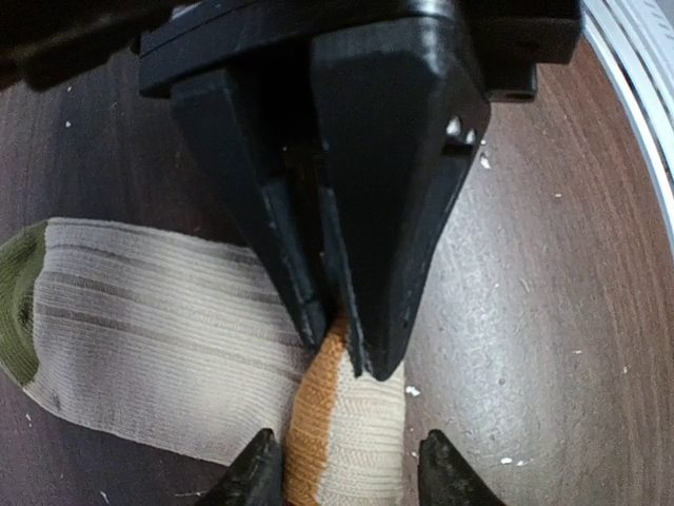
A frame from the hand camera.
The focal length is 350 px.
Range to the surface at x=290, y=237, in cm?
Around 7.4 cm.
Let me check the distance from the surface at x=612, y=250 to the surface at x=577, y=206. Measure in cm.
approx 2.7 cm
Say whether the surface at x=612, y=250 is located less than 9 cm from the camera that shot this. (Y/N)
N
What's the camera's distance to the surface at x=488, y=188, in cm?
The surface at x=488, y=188 sits about 12.6 cm away.
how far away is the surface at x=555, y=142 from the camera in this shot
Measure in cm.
It's 13.2 cm away.
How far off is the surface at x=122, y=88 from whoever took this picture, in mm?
The depth is 122 mm.
